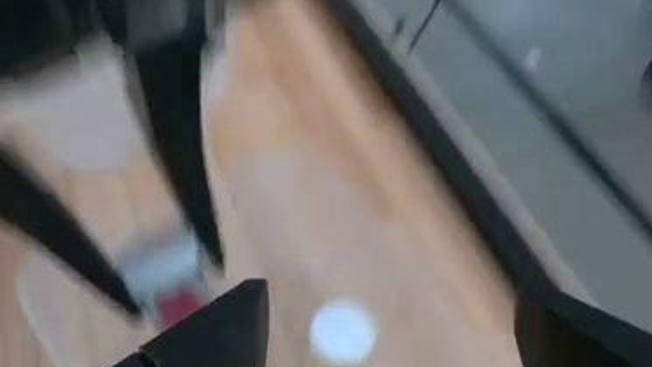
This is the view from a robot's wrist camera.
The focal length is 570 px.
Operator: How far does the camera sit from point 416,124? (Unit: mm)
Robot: Roughly 395 mm
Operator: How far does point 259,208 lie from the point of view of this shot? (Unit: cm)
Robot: Roughly 34.9 cm
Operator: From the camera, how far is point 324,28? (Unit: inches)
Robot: Roughly 18.8 in
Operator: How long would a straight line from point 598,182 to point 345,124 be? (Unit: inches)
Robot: Roughly 54.8 in
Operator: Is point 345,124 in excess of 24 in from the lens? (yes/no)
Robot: No
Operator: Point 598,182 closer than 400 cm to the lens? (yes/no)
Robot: Yes
